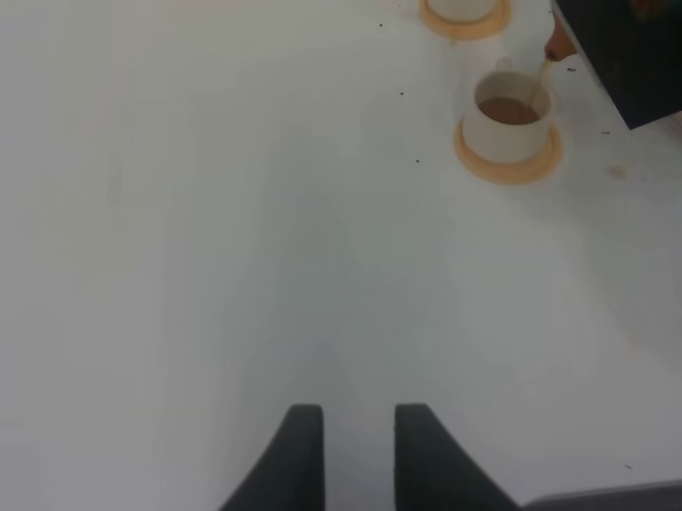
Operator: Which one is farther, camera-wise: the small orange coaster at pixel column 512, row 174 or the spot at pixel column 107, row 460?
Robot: The more distant is the small orange coaster at pixel column 512, row 174.
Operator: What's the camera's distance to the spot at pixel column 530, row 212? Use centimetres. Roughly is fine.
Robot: I'd estimate 44 centimetres.
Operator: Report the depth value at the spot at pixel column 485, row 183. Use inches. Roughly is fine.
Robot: The spot at pixel column 485, row 183 sits about 18 inches away.
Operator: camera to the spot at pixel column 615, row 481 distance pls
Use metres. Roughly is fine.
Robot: It's 0.35 metres away.
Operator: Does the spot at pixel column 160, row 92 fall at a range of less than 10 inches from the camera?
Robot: no
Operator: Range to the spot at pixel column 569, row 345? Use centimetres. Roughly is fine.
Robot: I'd say 39 centimetres.
